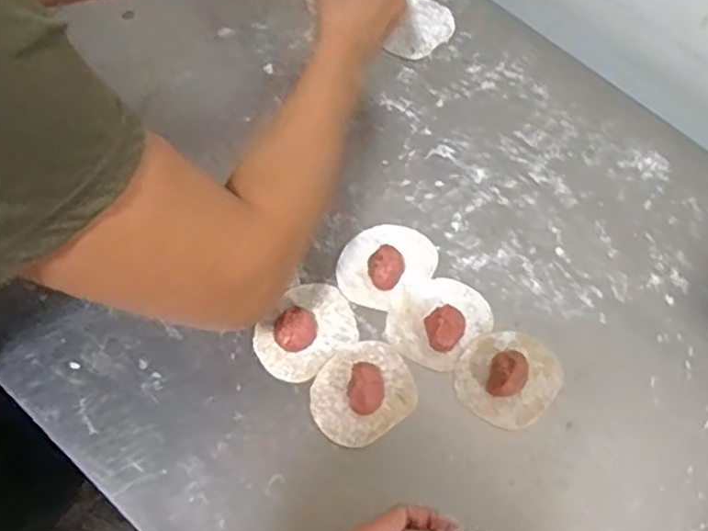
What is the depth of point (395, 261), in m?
0.578
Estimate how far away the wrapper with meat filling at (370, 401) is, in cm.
54.3
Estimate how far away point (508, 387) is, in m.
0.538
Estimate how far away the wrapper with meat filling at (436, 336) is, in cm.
57.0
